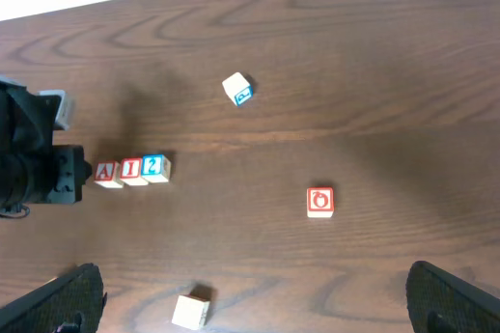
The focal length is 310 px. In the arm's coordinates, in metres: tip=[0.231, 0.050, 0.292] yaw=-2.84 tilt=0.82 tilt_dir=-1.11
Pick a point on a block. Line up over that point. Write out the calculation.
Block: at (191, 307)
Going straight down, the gripper lands at: (293, 294)
Error right in the image ≈ -0.115 m
Error up in the image ≈ -0.015 m
Image right, in the arm's axes = (cos(yaw), sin(yaw)) = (cos(-2.84), sin(-2.84)) = (-0.955, -0.297)
Image up, in the arm's axes = (-sin(yaw), cos(yaw)) = (0.297, -0.955)
Move = error right × image right + error up × image up = -0.115 × (-0.955, -0.297) + (-0.015) × (0.297, -0.955) = (0.105, 0.048) m
Goal = tip + move = (0.231, 0.050) + (0.105, 0.048) = (0.336, 0.098) m
Distance to move = √(0.105² + 0.048²) = 0.115 m
Lined up before moving (within 0.02 m)? 0.115 ≥ 0.02, so no
